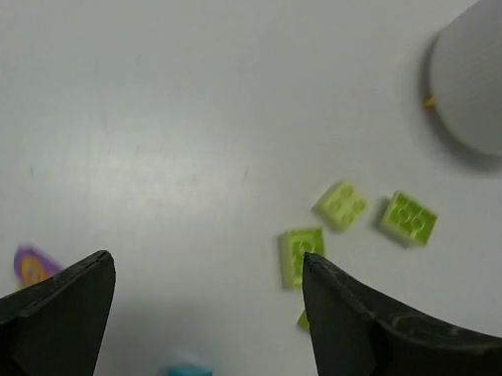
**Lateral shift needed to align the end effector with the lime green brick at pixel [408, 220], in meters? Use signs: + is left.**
-0.170

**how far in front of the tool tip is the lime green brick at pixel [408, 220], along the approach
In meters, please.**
0.133

